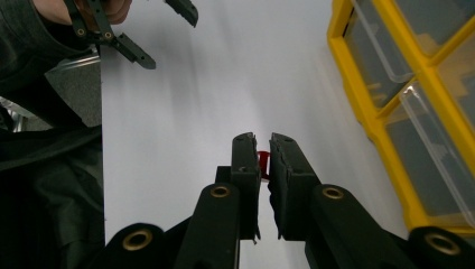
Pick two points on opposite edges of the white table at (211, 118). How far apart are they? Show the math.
True span ~ 33.5 cm
Endpoints: (103, 120), (354, 117)
Span in pixels = sqrt((354 - 103)**2 + (120 - 117)**2) = 251 px
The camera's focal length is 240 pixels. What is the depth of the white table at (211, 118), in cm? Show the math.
Depth = focal length * true span / span in pixels = 240 * 33.5 / 251 = 32.0 cm
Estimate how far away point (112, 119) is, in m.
0.340
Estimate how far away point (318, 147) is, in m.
0.295
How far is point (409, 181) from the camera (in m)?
0.246
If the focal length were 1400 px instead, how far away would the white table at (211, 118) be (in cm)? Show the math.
Depth = focal length * true span / span in pixels = 1400 * 33.5 / 251 = 186.9 cm
